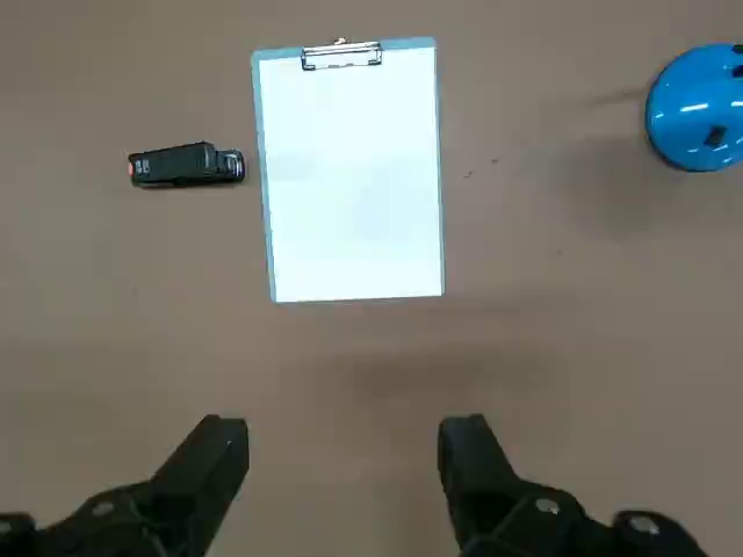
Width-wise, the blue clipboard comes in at 221 millimeters.
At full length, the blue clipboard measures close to 312 millimeters.
